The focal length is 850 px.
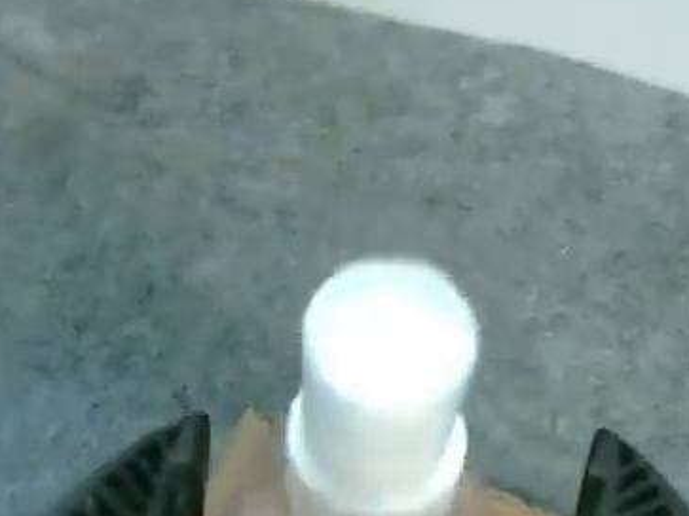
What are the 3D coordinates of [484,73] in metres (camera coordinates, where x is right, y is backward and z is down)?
(0.046, -0.289, -0.061)

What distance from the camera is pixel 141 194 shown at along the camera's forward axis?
0.261 metres

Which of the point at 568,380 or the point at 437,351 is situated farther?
the point at 568,380

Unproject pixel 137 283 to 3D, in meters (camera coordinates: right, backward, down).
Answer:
(-0.060, -0.245, 0.007)

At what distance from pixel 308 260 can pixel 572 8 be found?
0.387ft

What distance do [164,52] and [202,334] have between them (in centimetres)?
10.7

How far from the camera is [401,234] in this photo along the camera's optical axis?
25.7 cm

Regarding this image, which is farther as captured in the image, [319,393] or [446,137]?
[446,137]

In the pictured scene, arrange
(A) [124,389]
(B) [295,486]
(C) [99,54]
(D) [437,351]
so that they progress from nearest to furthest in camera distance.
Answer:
(D) [437,351]
(B) [295,486]
(A) [124,389]
(C) [99,54]

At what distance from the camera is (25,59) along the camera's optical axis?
0.285 m

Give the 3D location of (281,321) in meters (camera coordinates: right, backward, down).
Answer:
(-0.018, -0.241, 0.018)

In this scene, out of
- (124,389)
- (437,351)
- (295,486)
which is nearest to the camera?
(437,351)

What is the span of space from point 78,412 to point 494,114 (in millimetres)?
158

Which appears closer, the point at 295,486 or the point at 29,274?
the point at 295,486

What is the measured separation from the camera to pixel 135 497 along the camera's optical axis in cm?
10.3

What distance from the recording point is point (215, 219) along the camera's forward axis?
257 millimetres

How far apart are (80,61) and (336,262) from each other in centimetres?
11.5

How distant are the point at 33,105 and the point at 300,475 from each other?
0.211m

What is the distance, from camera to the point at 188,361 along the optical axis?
23.4 centimetres

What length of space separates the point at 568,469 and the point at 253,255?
0.344 ft

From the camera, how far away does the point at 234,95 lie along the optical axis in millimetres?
281

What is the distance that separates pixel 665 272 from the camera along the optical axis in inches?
10.02

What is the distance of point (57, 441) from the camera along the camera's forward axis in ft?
0.725
